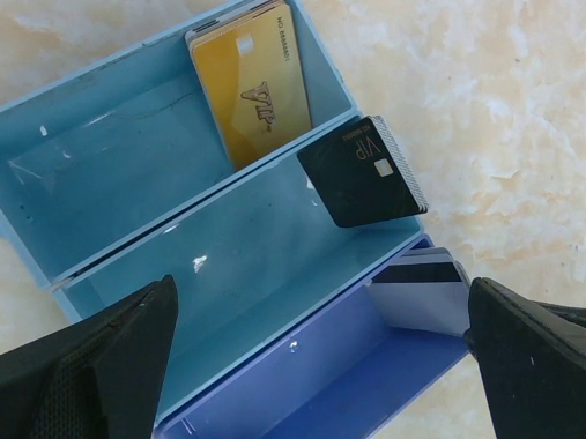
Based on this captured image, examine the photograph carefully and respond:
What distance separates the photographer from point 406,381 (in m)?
0.279

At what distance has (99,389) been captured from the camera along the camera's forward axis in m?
0.099

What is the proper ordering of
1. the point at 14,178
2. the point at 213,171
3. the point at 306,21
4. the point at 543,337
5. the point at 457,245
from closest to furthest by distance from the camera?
the point at 543,337, the point at 306,21, the point at 14,178, the point at 213,171, the point at 457,245

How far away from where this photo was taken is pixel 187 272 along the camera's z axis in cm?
29.8

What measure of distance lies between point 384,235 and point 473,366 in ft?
0.469

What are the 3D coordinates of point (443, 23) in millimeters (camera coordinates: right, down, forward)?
(108, -140, 353)

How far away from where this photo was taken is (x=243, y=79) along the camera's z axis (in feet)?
0.849

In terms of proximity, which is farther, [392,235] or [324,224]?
[324,224]

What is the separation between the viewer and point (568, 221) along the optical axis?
0.384 m

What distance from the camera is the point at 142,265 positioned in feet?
0.954

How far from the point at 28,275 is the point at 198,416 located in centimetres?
12.5

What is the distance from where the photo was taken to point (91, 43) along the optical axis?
0.946ft

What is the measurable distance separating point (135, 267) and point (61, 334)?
0.191 metres

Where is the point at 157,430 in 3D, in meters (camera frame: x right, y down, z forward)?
(-0.059, 0.093, 0.222)

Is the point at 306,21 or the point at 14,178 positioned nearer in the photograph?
the point at 306,21

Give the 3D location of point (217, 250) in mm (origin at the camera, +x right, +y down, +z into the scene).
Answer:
(-45, 18, 303)

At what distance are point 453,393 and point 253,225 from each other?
191 mm

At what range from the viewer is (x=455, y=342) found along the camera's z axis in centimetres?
28.5

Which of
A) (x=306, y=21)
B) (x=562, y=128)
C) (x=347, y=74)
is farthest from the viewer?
(x=562, y=128)

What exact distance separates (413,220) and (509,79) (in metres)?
0.176

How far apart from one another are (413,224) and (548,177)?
6.94 inches

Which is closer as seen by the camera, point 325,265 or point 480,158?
point 325,265

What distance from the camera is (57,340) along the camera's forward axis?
10.0cm
